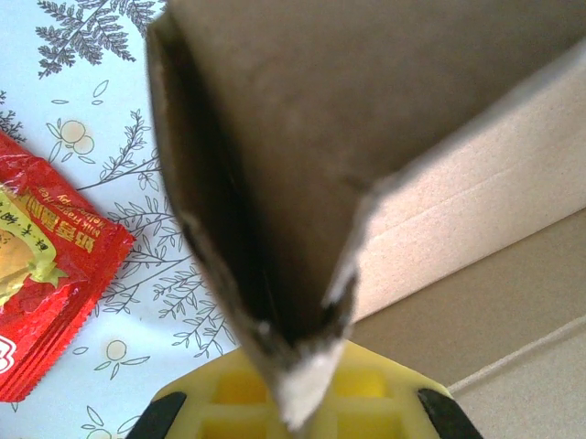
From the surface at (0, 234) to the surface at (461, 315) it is 19 centimetres.
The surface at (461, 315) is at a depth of 15 centimetres.
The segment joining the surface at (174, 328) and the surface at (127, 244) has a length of 4 centimetres.
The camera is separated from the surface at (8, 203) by 14 centimetres.
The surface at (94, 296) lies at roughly 14 centimetres from the camera.
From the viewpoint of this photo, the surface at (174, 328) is 15 centimetres away.
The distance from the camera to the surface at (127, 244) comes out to 13 centimetres.
